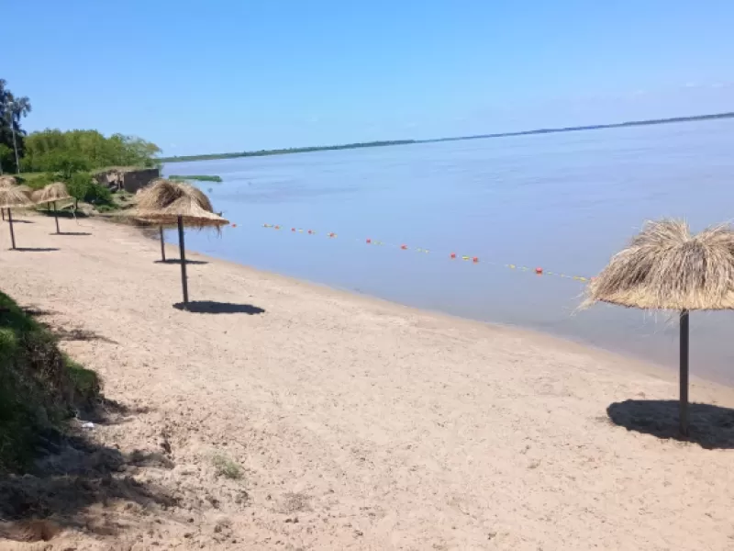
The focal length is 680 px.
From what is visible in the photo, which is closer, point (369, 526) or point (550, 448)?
point (369, 526)

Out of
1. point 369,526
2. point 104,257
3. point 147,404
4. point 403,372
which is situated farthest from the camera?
point 104,257

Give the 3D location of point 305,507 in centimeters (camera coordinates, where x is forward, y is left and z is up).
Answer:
(567, 52, -193)

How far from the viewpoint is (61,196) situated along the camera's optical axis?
26781 mm

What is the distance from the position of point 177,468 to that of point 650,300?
5.52 meters

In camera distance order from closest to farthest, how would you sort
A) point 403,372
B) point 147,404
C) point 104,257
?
point 147,404 → point 403,372 → point 104,257

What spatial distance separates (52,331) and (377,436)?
492cm

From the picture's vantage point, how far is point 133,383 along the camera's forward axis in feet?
26.6

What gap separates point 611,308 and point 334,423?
10145 mm

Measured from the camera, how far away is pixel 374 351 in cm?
1203

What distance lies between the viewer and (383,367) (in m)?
11.0

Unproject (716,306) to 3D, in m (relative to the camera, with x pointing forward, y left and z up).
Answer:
(7.59, -3.89, -0.34)

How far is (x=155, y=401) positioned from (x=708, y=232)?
681cm

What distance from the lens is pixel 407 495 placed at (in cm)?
641

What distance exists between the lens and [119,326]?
36.8 feet

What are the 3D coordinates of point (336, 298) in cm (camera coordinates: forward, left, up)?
(1816, 82, -62)

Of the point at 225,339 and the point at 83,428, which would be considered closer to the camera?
the point at 83,428

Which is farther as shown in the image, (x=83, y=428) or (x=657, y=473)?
(x=657, y=473)

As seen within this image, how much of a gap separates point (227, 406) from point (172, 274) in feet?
37.9

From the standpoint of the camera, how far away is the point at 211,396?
8.27m

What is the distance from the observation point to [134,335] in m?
10.8

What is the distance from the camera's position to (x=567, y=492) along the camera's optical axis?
6.94m

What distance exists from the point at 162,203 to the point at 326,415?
732 centimetres
